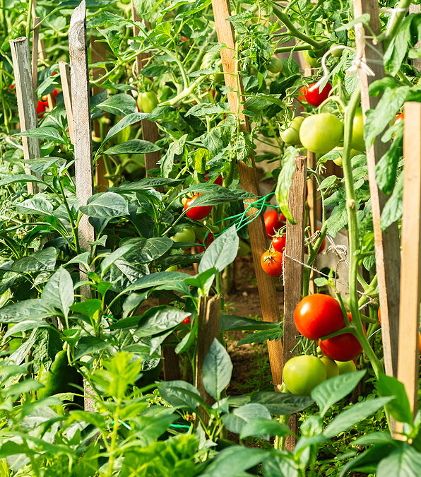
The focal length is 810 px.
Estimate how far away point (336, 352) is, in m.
1.31
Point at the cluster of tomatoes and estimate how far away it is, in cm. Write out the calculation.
Location: (332, 349)
Endpoints: (309, 395), (330, 296)
Span in the image = sqrt((330 - 309)^2 + (395 - 296)^2) = 101 px
Real span ≈ 16.0 cm
Distance from the camera = focal length * real span / span in the image = 810 * 16.0 / 101 = 128.3 cm
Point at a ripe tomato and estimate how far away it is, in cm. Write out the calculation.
Location: (318, 316)
Endpoints: (294, 319), (341, 312)
Span in the image = sqrt((341 - 294)^2 + (319 - 312)^2) = 48 px
Real span ≈ 7.5 cm
Distance from the camera = focal length * real span / span in the image = 810 * 7.5 / 48 = 126.6 cm
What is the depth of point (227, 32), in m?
1.57
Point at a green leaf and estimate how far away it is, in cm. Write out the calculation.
Location: (354, 415)
Endpoints: (323, 433), (390, 396)
Span in the image = sqrt((390 - 323)^2 + (433 - 396)^2) = 77 px
Real span ≈ 9.6 cm
Distance from the camera = focal length * real span / span in the image = 810 * 9.6 / 77 = 101.0 cm
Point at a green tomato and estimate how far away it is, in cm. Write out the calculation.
Location: (321, 132)
Endpoints: (300, 140), (342, 124)
Span in the image = sqrt((342 - 300)^2 + (140 - 124)^2) = 45 px
Real span ≈ 6.4 cm
Distance from the camera = focal length * real span / span in the image = 810 * 6.4 / 45 = 115.2 cm
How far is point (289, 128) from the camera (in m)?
1.57
